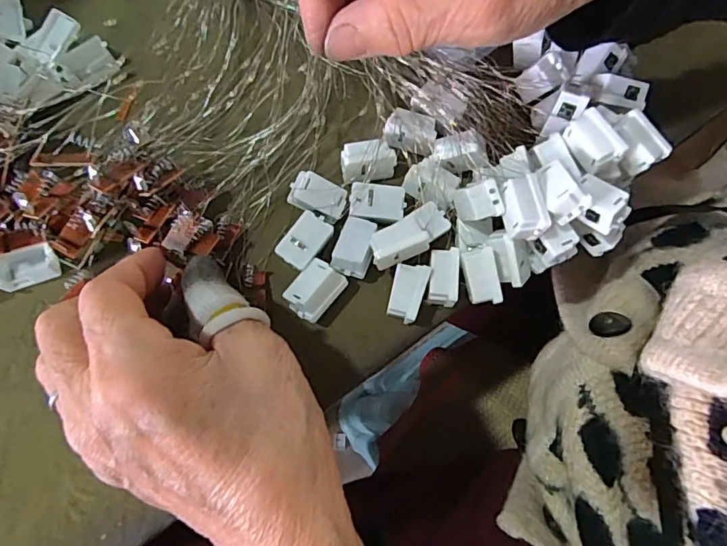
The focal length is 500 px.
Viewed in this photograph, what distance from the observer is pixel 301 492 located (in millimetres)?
161

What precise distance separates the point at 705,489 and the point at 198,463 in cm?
17.5

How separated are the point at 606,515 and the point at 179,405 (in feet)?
0.682

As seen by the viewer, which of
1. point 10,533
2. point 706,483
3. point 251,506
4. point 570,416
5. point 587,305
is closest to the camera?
point 251,506

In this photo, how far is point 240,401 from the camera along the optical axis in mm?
163

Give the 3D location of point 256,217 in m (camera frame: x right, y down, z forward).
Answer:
(-0.054, -0.028, 0.250)

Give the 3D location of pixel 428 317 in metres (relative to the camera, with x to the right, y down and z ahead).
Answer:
(0.031, 0.021, 0.242)

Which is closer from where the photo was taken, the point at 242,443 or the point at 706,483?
the point at 242,443

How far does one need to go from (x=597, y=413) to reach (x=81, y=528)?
24.6 cm

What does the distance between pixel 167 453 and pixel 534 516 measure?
0.712ft

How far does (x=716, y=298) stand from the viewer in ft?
0.620

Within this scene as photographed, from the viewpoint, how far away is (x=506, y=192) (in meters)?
0.220

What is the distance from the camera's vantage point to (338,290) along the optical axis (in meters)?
0.232

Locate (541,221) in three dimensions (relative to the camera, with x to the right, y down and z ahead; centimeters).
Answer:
(7.5, -2.2, 21.1)

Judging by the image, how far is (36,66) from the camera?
9.89 inches

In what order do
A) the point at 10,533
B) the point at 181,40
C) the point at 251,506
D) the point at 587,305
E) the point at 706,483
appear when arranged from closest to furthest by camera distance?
the point at 251,506, the point at 706,483, the point at 10,533, the point at 181,40, the point at 587,305

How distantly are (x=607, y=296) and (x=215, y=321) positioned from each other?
0.217 meters

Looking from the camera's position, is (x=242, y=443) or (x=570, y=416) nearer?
(x=242, y=443)

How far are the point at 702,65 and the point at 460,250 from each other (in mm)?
203

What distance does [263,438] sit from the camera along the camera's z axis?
0.160m

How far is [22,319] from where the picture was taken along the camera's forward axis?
230 mm

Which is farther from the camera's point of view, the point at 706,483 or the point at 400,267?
the point at 400,267

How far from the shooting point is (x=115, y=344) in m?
0.153
